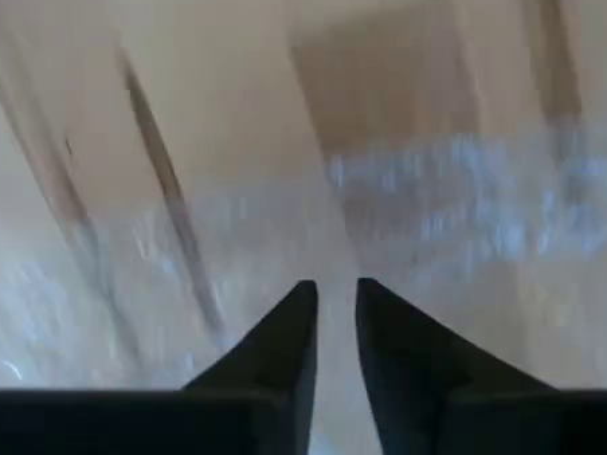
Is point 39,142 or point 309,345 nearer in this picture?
point 309,345

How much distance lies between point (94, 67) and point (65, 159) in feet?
0.095

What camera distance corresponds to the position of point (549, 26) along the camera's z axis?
109mm

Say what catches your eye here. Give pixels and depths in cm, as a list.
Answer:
- wrap (517, 211): 12.0 cm

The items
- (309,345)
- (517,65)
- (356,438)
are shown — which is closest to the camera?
(309,345)

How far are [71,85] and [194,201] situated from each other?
1.92 inches

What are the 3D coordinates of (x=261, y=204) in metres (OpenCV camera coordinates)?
(-0.012, -0.007, 0.128)

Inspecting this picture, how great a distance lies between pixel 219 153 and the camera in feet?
0.413

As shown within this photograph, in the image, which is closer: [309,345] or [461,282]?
[309,345]

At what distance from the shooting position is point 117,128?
12.7 cm

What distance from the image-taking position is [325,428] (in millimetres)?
144

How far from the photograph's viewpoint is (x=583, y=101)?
0.367 ft

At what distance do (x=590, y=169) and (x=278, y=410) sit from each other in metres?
0.116

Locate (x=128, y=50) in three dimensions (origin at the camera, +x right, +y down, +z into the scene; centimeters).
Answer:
(-4.9, -5.0, 12.2)

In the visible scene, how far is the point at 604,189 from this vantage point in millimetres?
117

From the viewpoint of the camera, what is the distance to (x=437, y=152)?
0.391 ft

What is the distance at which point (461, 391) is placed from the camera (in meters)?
0.056

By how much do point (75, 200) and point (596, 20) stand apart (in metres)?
0.152
